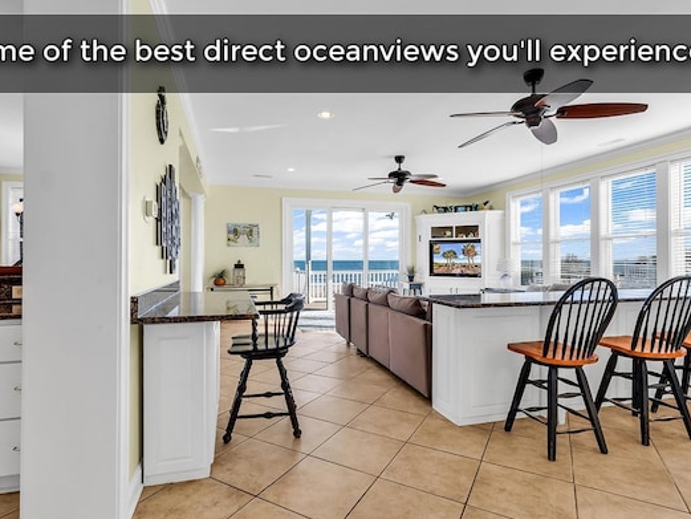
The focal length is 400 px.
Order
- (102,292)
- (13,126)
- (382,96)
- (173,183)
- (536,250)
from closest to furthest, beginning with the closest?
(102,292), (173,183), (382,96), (13,126), (536,250)

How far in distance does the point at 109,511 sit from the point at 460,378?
2047 mm

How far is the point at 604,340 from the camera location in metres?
2.76

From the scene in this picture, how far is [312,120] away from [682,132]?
13.5ft

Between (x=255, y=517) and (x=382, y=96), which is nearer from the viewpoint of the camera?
(x=255, y=517)

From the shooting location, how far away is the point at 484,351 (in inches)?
107

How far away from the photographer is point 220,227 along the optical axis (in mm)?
7213

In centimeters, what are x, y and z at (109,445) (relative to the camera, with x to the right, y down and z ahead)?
(-92, 72, 152)

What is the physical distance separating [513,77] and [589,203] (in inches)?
136

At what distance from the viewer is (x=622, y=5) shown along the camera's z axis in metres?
2.37

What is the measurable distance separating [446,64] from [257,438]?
9.55ft

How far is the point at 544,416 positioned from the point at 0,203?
24.5 feet

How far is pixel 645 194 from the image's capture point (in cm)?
508

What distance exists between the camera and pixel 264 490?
6.29ft

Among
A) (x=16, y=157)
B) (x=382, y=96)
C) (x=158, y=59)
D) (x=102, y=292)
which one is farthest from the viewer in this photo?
(x=16, y=157)

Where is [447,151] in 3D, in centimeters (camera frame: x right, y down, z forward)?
(135, -143, 534)

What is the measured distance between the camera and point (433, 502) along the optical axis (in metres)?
1.84

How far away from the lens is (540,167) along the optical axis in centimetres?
633

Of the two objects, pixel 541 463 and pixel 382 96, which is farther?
pixel 382 96

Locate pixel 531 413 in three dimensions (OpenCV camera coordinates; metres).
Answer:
(1.27, 1.05, 2.76)

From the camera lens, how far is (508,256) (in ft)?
24.4

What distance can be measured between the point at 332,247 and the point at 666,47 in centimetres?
583

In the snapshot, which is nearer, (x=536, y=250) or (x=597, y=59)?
(x=597, y=59)
